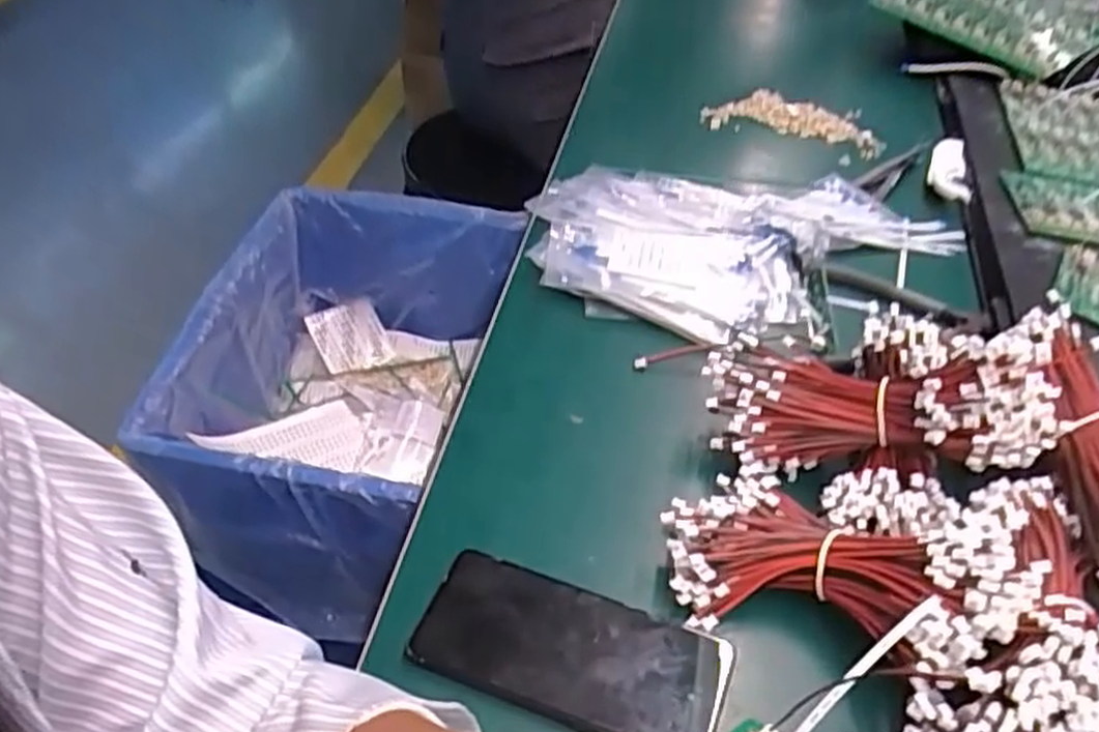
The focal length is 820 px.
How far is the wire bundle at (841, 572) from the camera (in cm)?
42.2
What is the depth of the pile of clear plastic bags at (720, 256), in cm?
62.7
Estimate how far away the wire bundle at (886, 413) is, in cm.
46.7
